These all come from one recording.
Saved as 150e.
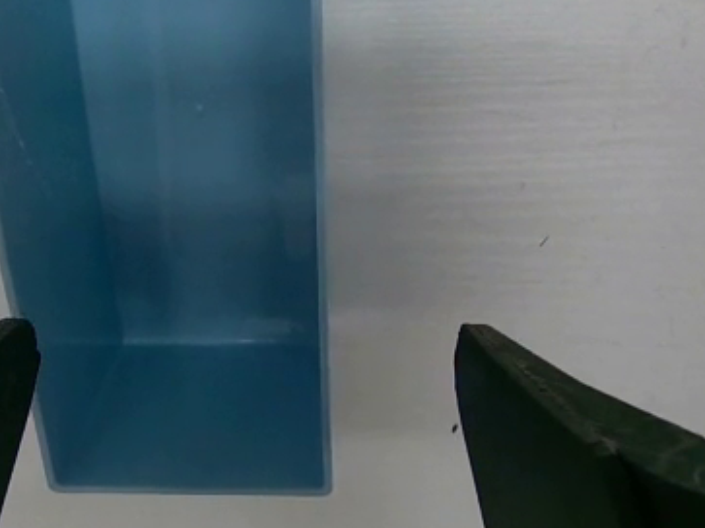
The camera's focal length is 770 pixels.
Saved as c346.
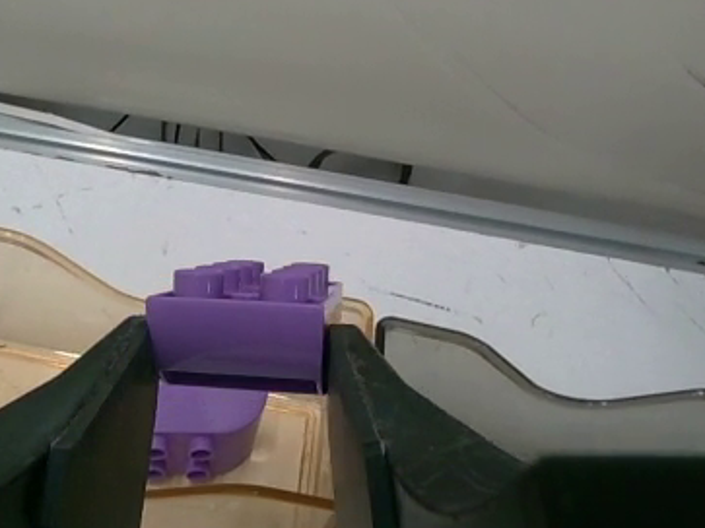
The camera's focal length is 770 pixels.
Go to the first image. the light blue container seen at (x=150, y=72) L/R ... Left.
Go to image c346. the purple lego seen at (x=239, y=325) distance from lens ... 13 cm.
